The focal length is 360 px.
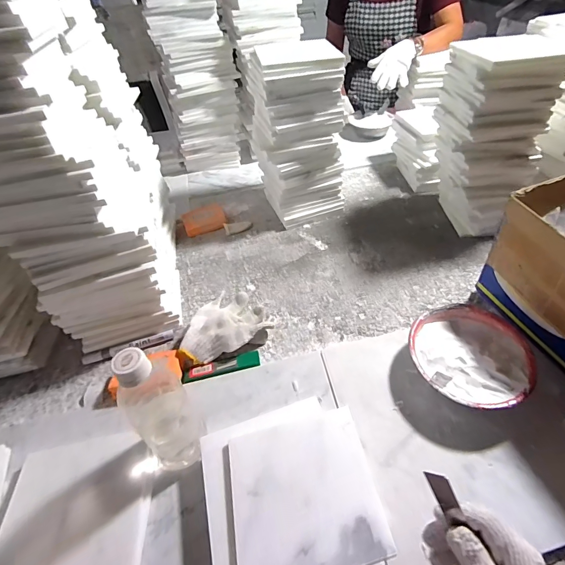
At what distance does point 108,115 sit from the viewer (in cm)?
55.2

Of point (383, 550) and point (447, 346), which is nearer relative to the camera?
point (383, 550)

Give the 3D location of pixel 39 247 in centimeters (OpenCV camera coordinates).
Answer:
(-31.4, -4.8, 49.8)

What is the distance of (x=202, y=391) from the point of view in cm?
54.8

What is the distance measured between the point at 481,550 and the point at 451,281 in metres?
0.455

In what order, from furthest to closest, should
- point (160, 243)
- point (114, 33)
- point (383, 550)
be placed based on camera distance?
point (114, 33) → point (160, 243) → point (383, 550)

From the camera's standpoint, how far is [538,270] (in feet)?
1.572

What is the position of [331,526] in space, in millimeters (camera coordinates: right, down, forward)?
(52, 247, 388)

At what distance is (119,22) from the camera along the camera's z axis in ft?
5.015

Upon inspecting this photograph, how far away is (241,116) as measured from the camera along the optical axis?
1.038 metres

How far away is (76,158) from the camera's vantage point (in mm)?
426

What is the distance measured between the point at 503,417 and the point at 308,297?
0.359 m

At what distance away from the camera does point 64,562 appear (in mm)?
424

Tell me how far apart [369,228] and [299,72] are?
364mm

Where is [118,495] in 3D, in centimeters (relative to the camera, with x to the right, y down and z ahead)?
(-18.7, 24.4, 46.3)

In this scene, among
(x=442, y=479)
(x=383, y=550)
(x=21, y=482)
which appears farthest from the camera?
(x=21, y=482)

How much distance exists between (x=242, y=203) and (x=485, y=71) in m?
0.609

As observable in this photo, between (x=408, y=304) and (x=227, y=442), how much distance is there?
0.381m

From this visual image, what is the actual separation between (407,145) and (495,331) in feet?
1.831

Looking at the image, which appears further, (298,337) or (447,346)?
(298,337)

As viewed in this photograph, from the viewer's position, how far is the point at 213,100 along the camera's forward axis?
905 mm

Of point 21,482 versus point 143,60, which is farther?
point 143,60

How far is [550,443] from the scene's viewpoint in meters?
0.445
